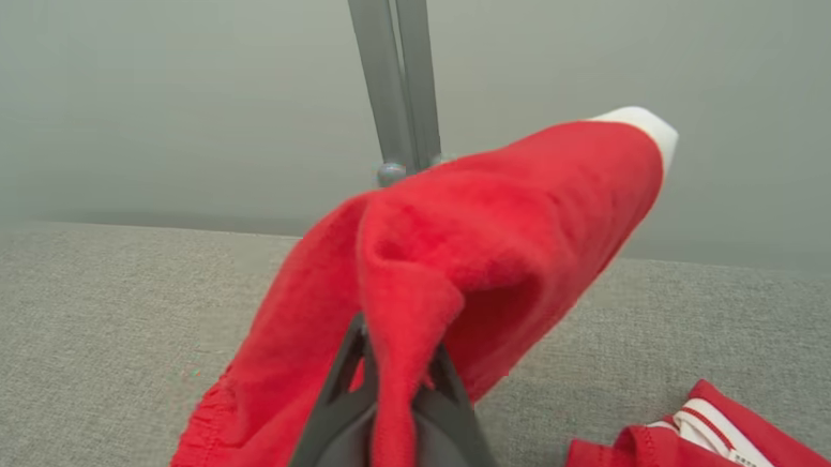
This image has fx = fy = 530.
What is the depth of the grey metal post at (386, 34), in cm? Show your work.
True size ≈ 6.8 cm
Opposite edges: (356, 40), (428, 26)
Apparent size = √((428 - 356)² + (40 - 26)²) = 73 px
Depth = focal length · true size / apparent size = 530 · 6.8 / 73 = 49.4 cm
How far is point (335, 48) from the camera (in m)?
0.510
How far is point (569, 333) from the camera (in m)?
0.284
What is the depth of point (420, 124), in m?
0.556
